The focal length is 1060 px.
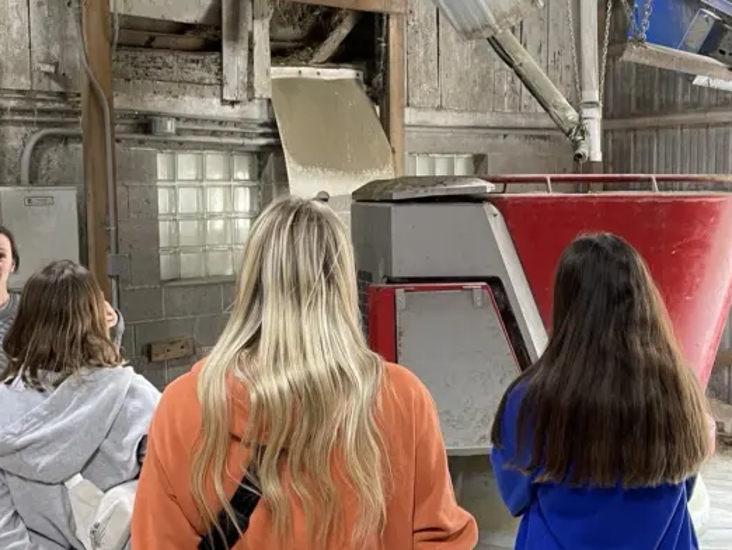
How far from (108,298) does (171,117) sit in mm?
1212

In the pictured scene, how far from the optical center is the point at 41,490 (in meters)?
2.32

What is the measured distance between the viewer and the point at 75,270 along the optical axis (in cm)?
245

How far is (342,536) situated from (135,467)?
89 centimetres

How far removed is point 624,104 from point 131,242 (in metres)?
4.42

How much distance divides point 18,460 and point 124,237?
4216 mm

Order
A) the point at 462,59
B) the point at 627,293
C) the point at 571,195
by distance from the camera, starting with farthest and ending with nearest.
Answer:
the point at 462,59 > the point at 571,195 > the point at 627,293

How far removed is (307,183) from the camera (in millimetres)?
7001

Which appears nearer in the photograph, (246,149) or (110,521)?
(110,521)

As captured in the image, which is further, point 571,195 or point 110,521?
point 571,195

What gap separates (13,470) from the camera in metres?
2.33

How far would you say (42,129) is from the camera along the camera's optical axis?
20.4 ft

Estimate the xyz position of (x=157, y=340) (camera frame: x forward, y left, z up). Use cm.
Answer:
(666, 128, -40)

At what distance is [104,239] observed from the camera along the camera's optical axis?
626 cm

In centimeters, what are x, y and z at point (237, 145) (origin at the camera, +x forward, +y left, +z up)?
(706, 84, 86)

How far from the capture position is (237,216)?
719 centimetres

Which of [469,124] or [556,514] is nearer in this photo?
[556,514]

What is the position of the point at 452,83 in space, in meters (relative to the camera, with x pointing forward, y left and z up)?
(8.08, -0.66, 1.46)

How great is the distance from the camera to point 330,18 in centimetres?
768

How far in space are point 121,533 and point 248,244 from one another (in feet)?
2.82

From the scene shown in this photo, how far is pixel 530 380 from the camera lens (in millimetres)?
2113

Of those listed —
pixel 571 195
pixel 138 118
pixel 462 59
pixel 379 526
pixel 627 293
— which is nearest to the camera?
pixel 379 526

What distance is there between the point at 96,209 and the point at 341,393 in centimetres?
493
